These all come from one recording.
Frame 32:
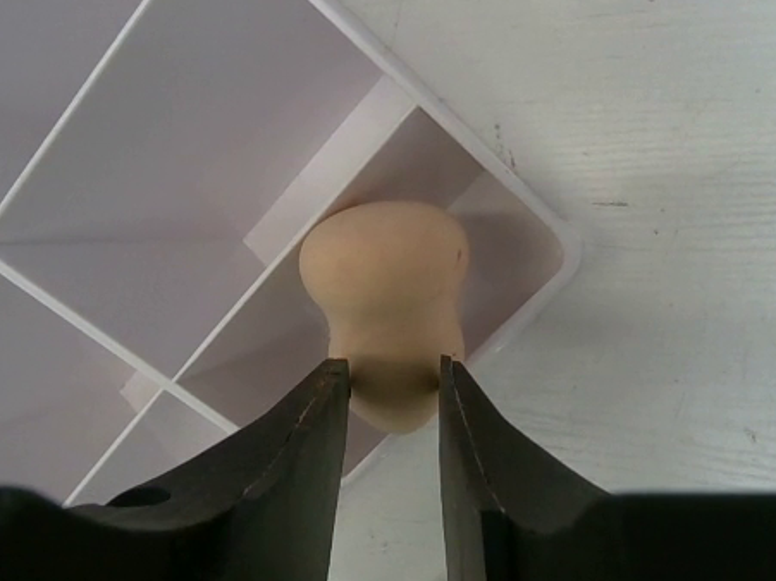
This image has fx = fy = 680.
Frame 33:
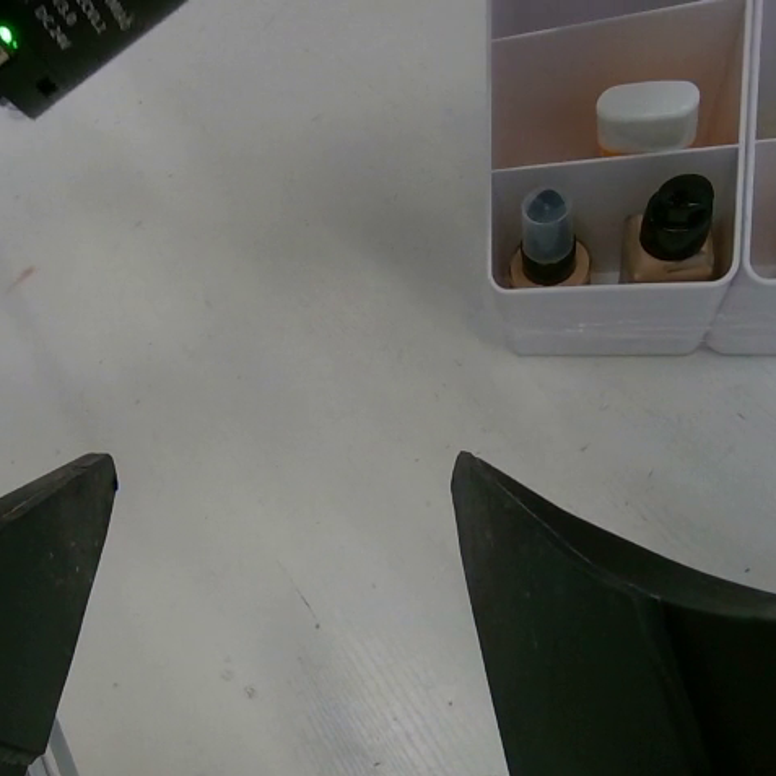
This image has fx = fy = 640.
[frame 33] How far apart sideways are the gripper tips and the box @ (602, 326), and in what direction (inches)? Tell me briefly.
Just about 5.5in right.
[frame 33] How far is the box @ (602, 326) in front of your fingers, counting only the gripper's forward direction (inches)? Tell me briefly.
5.0in ahead.
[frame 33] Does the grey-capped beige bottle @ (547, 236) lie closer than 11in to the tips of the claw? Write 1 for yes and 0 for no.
1
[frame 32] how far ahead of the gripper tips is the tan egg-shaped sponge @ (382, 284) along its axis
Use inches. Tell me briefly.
0.4in forward.
